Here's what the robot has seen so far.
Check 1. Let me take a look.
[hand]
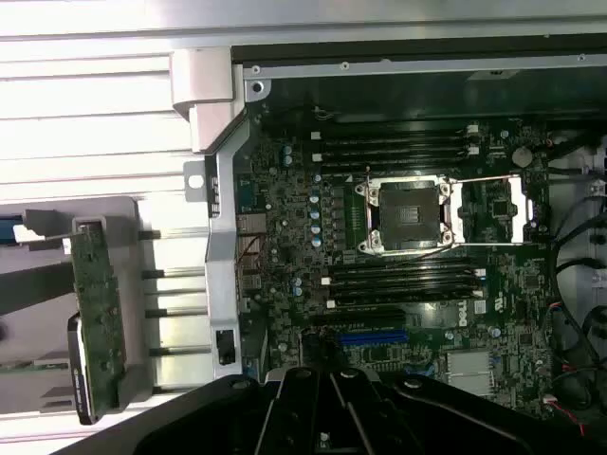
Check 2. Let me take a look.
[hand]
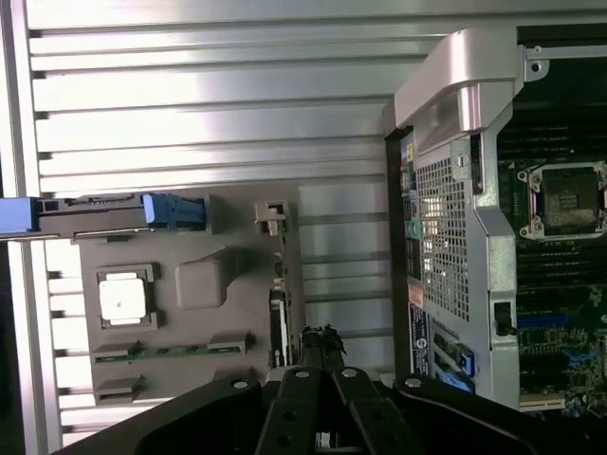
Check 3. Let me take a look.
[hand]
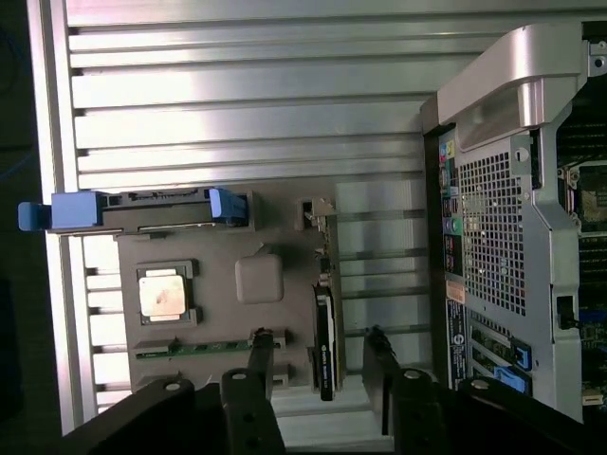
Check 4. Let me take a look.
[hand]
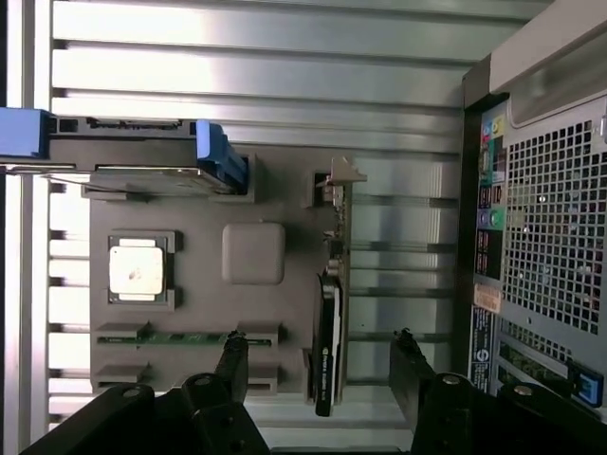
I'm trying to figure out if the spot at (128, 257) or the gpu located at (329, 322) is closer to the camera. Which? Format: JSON {"value": "gpu located at (329, 322)"}
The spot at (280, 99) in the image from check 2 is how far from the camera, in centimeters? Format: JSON {"value_cm": 37.4}
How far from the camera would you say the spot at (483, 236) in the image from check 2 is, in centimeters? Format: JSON {"value_cm": 21.7}
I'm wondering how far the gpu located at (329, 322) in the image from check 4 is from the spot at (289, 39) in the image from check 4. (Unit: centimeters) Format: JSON {"value_cm": 23.5}
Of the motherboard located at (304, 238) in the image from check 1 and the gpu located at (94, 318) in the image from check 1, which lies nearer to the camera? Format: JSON {"value": "gpu"}
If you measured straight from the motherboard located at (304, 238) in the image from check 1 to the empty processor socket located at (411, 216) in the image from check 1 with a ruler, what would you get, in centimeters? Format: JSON {"value_cm": 10.5}
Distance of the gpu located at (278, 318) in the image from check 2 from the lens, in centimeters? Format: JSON {"value_cm": 30.0}
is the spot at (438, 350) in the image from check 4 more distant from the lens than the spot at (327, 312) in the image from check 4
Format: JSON {"value": true}
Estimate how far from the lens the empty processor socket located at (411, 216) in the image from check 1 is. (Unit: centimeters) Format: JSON {"value_cm": 36.0}
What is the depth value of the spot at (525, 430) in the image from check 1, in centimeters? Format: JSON {"value_cm": 7.9}
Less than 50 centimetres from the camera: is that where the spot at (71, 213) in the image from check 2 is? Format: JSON {"value": true}
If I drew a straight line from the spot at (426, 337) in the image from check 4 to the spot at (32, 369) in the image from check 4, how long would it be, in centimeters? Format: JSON {"value_cm": 34.2}
